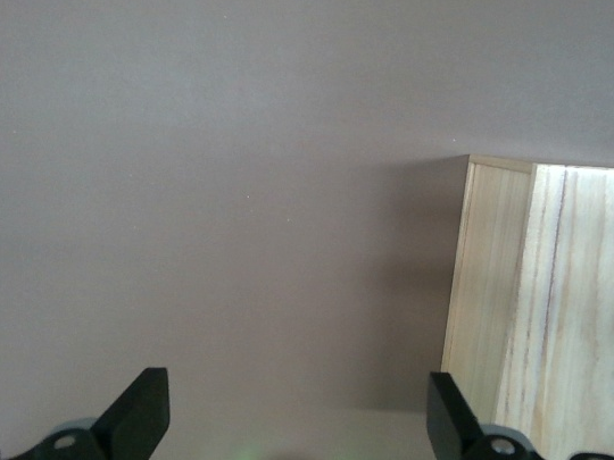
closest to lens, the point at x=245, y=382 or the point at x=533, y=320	The point at x=533, y=320
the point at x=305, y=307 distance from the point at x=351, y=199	17.9 cm
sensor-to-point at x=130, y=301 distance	68.5 cm
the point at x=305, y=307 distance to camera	67.0 cm
